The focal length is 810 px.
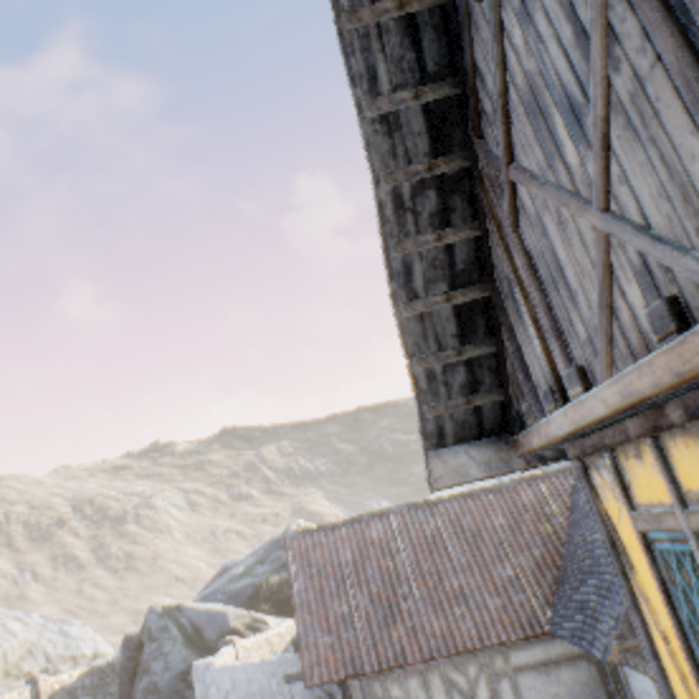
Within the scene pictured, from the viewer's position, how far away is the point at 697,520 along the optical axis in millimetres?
4261

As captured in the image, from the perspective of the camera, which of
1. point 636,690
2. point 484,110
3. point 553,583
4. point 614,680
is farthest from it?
point 553,583

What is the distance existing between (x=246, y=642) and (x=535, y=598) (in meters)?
16.0

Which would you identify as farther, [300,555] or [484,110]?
[300,555]

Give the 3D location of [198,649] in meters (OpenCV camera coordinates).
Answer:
(-6.45, 11.63, 35.90)

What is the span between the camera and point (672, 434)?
427 centimetres

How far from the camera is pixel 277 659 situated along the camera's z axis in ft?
86.1

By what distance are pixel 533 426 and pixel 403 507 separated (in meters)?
18.1

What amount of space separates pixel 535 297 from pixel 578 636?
14324 mm

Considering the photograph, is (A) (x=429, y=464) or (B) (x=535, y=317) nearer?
(B) (x=535, y=317)

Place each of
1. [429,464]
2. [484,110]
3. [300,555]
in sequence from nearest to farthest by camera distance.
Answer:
[484,110], [429,464], [300,555]

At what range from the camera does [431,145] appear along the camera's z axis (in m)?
4.93

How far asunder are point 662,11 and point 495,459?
432cm

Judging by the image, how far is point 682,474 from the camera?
433 cm

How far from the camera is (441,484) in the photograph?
250 inches

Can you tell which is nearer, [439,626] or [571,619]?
[571,619]

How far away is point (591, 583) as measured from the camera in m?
18.1

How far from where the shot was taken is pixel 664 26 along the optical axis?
2.40 meters

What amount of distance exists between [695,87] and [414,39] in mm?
2428

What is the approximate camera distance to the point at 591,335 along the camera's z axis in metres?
4.09

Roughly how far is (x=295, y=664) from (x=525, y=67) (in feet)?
81.0

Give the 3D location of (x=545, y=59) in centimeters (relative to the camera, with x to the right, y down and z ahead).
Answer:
(83, -125, 344)

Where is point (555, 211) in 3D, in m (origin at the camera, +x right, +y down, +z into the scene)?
(0.95, -0.69, 3.97)
